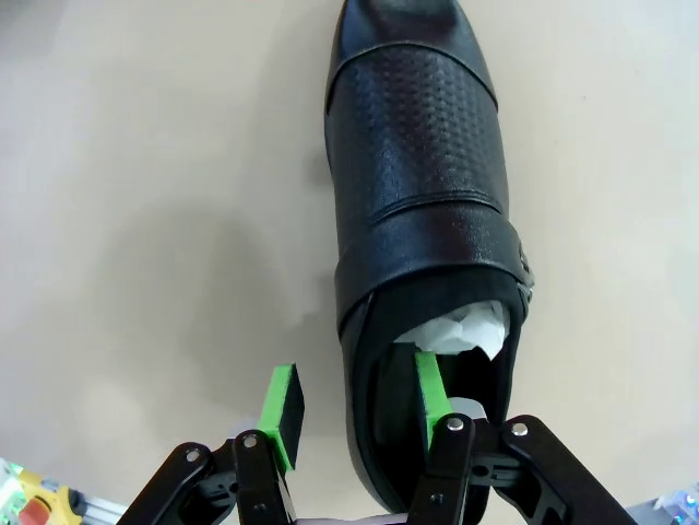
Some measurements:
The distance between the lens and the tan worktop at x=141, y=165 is 19.1 centimetres.
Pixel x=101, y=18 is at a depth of 16.9 centimetres.
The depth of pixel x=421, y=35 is 14.9 centimetres.
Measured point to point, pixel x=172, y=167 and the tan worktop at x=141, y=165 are 1.9 centimetres apart.
